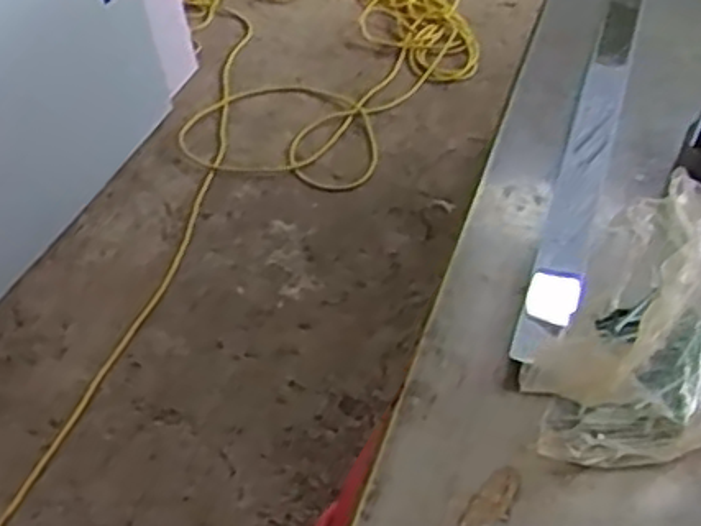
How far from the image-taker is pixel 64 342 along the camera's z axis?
1.470 meters

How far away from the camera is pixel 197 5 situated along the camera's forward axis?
2.197 meters

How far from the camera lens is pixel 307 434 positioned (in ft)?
4.481

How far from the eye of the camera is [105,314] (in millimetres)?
1523

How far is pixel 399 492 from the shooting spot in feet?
1.366

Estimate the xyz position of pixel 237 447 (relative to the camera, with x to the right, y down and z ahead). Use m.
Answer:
(-0.153, 0.250, 1.342)

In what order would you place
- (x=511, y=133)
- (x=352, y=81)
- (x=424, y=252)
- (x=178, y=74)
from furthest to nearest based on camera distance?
(x=352, y=81) > (x=178, y=74) > (x=424, y=252) > (x=511, y=133)

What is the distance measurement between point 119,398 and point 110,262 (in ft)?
1.016

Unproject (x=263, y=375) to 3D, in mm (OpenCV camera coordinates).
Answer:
(-125, 162, 1422)

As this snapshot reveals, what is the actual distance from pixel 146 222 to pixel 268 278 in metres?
0.247

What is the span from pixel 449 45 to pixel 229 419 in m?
1.202

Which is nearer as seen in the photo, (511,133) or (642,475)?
(642,475)

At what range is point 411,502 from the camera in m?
0.414

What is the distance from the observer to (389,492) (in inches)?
16.37

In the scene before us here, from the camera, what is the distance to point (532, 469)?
1.418 ft

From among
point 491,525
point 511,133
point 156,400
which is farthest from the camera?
point 156,400

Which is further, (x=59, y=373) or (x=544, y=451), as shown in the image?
(x=59, y=373)

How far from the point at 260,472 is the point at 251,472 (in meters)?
0.011

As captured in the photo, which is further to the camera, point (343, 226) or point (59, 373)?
point (343, 226)

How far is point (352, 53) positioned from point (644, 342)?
1.800m

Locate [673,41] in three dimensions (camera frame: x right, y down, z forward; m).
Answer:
(0.240, -0.164, 0.726)

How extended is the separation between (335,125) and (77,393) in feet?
2.680

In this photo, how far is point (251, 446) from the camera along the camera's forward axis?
52.89 inches
